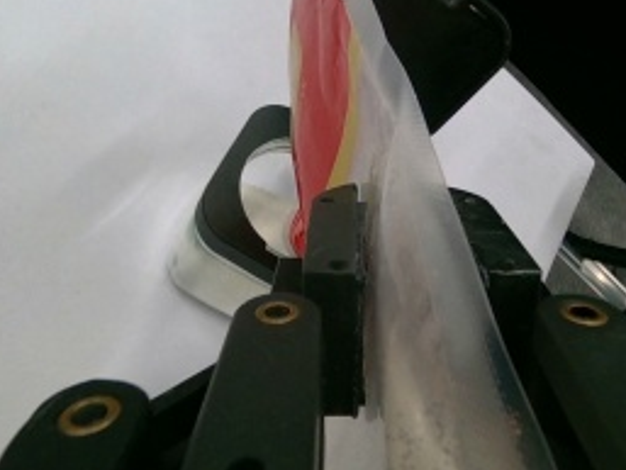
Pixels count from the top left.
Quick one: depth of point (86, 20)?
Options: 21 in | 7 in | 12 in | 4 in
12 in

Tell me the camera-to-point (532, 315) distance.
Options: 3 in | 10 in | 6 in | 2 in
3 in

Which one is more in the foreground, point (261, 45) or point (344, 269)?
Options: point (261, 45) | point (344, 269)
point (344, 269)

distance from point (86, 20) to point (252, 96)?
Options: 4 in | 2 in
4 in

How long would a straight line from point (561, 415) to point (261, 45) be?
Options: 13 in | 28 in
13 in

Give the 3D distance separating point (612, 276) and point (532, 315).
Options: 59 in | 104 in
59 in

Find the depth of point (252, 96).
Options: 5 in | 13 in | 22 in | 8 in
13 in

